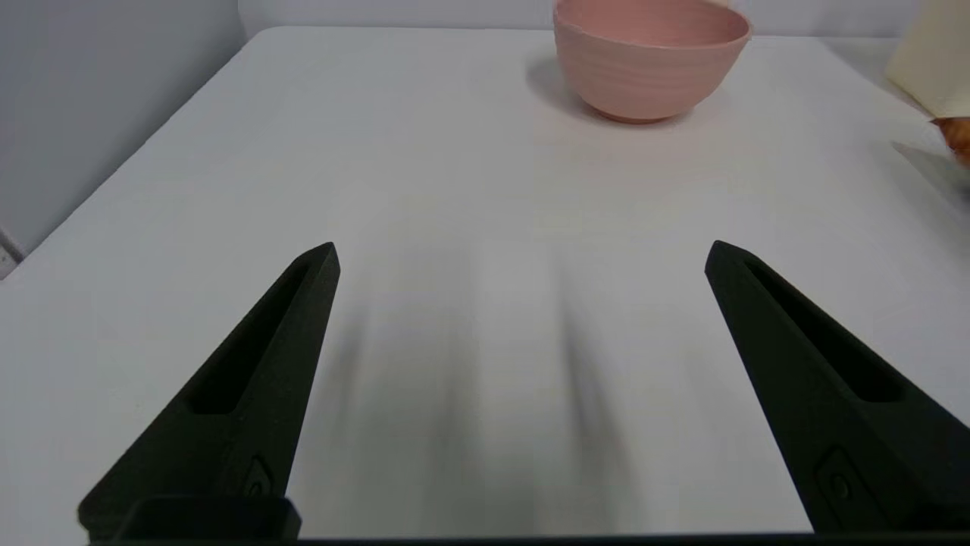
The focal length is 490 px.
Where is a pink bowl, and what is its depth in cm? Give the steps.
Location: (648, 51)
Opposite edges: (558, 61), (735, 61)
Size in the image = 735 − 558 = 177 px
Real size ≈ 12.5 cm
Distance = focal length × real size / size in the image = 490 × 12.5 / 177 = 34.6 cm
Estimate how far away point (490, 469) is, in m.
0.188
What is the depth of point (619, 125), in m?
0.397
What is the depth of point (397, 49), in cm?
51.1
